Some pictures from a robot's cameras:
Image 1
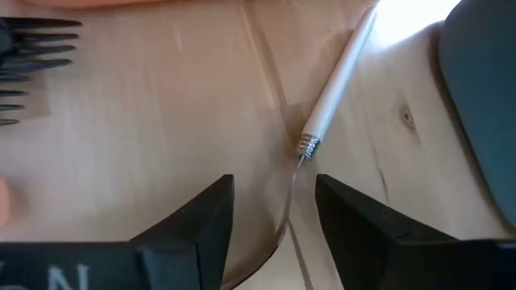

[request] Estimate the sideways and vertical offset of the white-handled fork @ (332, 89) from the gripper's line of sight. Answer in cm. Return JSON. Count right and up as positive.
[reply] {"right_cm": 2.6, "up_cm": 3.5}
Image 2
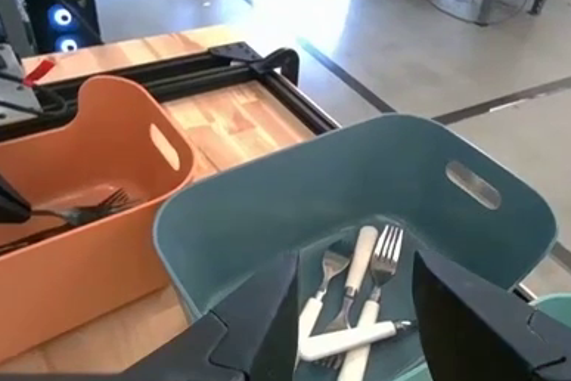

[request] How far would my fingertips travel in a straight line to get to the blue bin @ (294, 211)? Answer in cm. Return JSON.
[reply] {"estimate_cm": 32.7}
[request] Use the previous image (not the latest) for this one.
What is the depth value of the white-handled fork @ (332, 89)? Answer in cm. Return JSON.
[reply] {"estimate_cm": 12.8}
